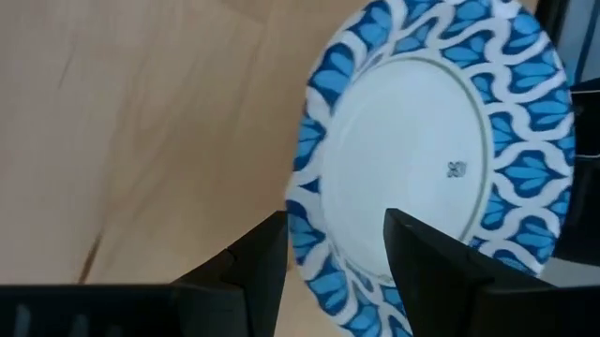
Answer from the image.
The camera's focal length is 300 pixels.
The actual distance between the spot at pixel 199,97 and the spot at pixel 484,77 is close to 16.7 cm.
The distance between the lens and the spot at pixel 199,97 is 13.3 cm.
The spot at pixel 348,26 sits 11.8 cm from the camera.
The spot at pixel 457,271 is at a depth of 6.3 cm.
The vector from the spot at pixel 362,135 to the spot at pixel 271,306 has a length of 11.3 cm.
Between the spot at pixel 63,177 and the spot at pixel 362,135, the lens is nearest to the spot at pixel 63,177.
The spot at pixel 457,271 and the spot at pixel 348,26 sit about 9.6 cm from each other.
